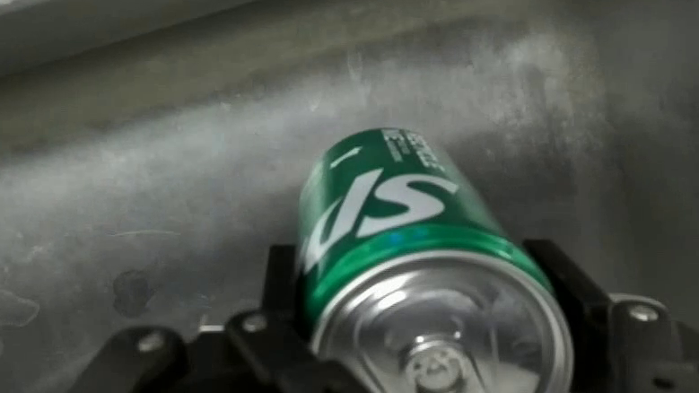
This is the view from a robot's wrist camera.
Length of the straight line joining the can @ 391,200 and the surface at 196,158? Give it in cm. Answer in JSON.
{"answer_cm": 16.3}
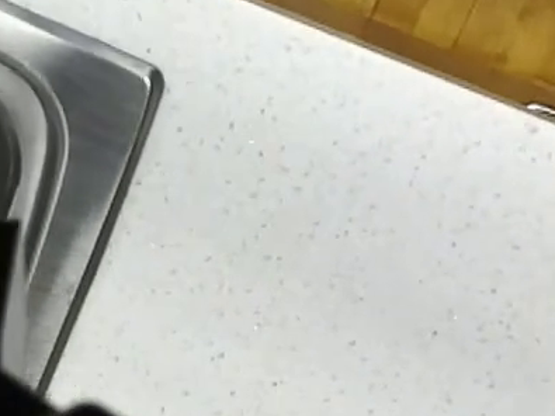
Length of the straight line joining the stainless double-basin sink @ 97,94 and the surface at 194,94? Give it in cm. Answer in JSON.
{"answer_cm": 4.6}
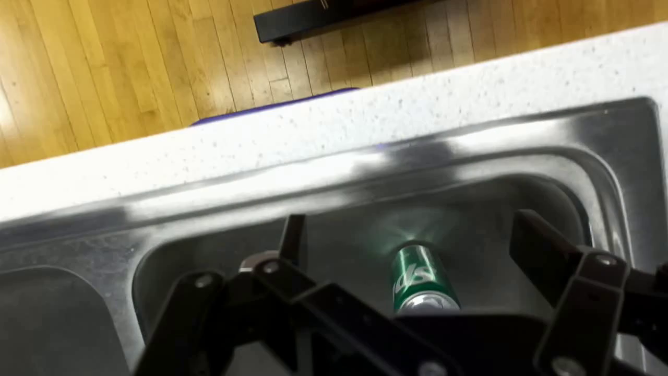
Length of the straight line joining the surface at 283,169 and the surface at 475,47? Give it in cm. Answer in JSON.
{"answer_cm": 95.1}
